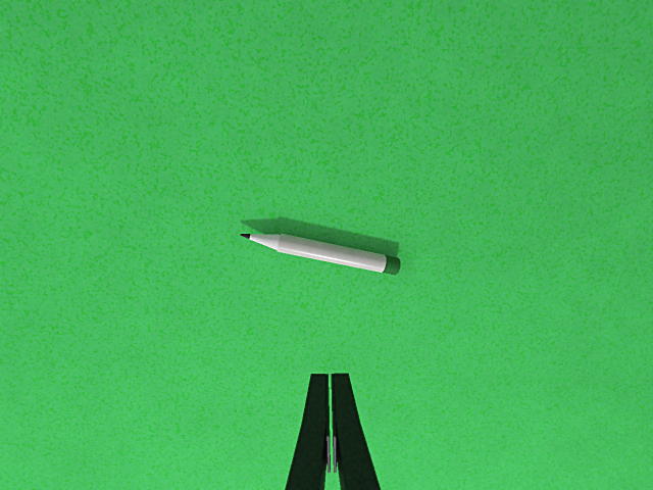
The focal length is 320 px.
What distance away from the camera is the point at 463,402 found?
1.012 ft

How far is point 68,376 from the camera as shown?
26.6cm

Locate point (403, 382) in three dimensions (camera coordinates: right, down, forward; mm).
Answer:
(70, 125, 294)

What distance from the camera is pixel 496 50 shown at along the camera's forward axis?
19.8 centimetres

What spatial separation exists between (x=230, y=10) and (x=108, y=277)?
196 millimetres

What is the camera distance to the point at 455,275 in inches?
10.06

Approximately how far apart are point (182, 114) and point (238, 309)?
0.144 meters

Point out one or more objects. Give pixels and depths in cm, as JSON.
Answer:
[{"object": "marker", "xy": [328, 252], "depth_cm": 22.7}]

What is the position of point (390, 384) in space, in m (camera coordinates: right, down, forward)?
(0.058, 0.127, 0.294)

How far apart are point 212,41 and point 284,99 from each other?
1.98 inches

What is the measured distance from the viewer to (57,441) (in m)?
0.292

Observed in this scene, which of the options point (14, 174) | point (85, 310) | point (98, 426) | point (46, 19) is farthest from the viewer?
point (98, 426)

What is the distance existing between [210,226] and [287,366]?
0.453ft

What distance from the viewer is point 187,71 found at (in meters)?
0.192

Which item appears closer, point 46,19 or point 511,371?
point 46,19

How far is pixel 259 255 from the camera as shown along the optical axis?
9.38 inches

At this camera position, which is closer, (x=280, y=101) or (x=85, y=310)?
(x=280, y=101)

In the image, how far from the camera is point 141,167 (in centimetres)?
21.0
